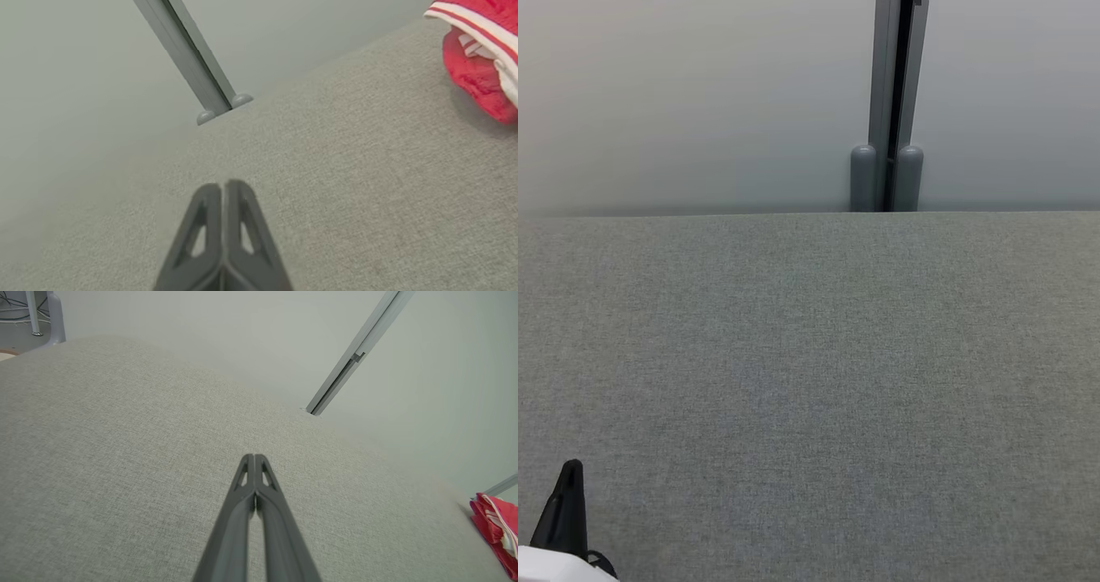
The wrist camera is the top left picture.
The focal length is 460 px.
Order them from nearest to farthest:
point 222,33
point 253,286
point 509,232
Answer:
point 253,286, point 509,232, point 222,33

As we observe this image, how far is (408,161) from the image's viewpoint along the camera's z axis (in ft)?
0.929

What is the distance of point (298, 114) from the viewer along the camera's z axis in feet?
1.295

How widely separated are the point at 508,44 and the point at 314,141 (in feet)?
0.450

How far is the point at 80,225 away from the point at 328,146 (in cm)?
24.1

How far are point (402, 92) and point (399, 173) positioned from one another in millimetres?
94

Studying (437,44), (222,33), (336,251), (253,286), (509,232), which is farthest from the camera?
(222,33)

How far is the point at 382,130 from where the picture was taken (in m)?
0.319

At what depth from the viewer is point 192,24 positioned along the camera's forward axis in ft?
2.415

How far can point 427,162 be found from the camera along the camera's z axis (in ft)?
0.907

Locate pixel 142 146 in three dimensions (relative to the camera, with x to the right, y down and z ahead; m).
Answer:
(-0.220, 0.002, 0.843)

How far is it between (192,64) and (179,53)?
29mm

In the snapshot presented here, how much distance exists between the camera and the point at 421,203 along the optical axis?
0.253 metres

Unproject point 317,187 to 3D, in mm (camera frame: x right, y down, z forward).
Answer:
(37, 28, 299)

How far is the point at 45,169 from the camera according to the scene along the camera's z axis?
0.862 m

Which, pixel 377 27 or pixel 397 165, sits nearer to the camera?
pixel 397 165

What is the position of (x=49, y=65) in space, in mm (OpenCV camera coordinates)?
(-362, -137, 758)

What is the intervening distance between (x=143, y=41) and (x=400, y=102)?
20.67 inches

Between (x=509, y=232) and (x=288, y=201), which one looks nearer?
(x=509, y=232)

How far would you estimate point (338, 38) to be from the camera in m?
0.762

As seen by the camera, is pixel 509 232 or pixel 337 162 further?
pixel 337 162

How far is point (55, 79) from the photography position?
771 mm

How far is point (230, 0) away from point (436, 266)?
58.9 cm
